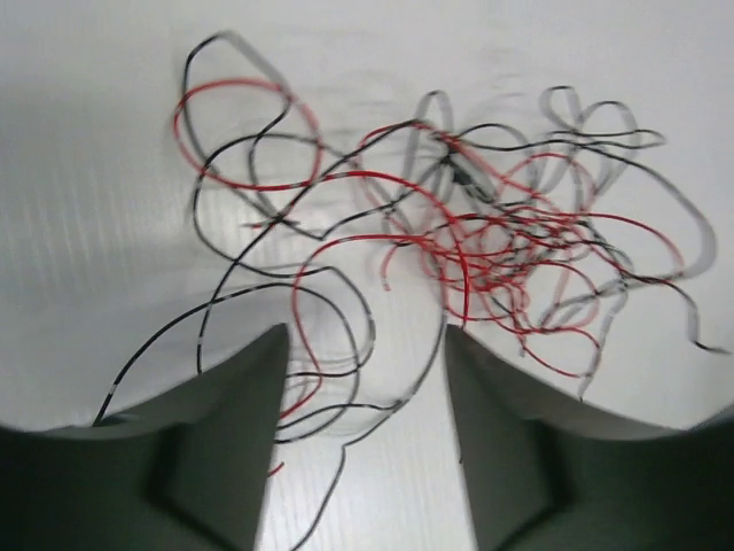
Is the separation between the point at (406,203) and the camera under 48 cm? Yes.
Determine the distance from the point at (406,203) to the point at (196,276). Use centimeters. 9.8 cm.
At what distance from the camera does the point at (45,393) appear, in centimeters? 15.2 cm.
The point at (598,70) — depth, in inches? 10.4 in.
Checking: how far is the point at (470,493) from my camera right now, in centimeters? 11.0 cm.
